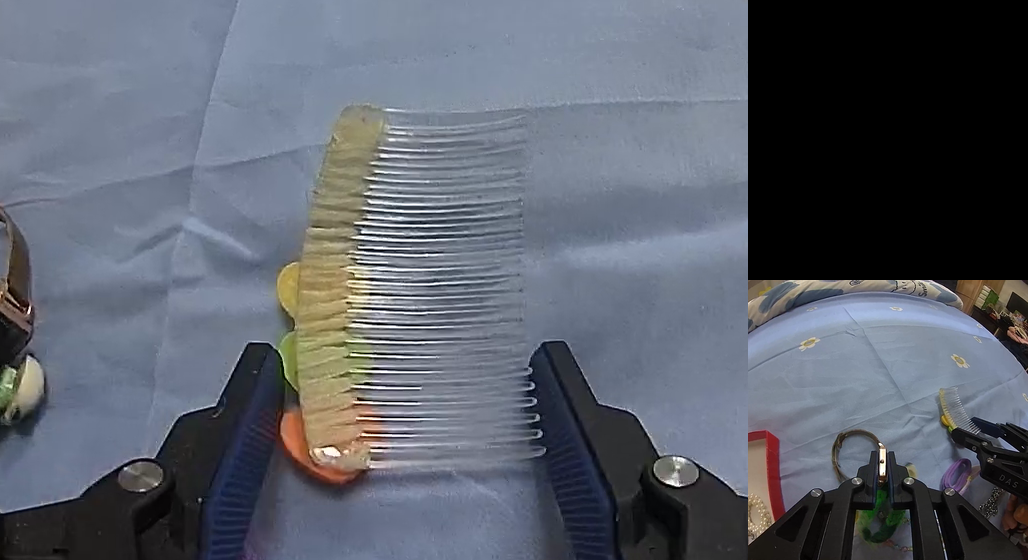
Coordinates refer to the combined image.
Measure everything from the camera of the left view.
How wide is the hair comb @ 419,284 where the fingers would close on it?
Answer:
55 millimeters.
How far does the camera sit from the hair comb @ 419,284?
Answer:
135 millimeters.
